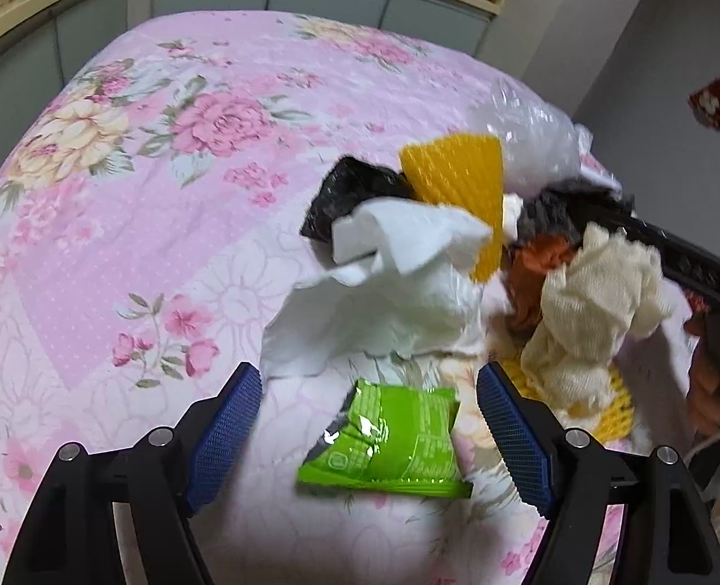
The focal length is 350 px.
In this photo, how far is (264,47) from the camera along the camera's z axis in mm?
296

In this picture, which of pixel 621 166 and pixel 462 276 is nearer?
pixel 462 276

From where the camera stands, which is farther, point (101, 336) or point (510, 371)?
point (510, 371)

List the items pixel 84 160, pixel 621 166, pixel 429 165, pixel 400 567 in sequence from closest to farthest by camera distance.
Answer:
pixel 400 567 < pixel 429 165 < pixel 84 160 < pixel 621 166

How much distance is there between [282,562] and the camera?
0.094 metres

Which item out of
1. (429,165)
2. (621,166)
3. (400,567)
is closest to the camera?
(400,567)

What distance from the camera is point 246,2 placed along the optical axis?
27.99 inches

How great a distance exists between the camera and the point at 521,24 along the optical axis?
2.501 ft

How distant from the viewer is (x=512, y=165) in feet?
0.642

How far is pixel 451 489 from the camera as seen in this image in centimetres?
10.7

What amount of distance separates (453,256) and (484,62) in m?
1.221

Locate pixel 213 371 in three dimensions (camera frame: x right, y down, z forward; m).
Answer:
(-0.059, 0.032, 0.129)

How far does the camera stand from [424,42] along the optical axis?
43.9 centimetres

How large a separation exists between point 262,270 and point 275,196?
5.2 cm

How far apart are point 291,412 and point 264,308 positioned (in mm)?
48

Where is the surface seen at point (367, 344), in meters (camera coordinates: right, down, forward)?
(0.003, 0.022, 0.143)

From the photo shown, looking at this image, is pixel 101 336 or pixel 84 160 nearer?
pixel 101 336

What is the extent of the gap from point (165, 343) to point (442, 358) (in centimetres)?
12.3

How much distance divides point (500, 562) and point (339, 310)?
131mm

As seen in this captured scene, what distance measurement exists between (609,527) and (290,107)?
36.0 cm

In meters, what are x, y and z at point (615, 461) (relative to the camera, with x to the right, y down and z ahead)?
(0.065, 0.044, 0.063)

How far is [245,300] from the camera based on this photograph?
149 mm

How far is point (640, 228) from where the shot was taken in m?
0.133
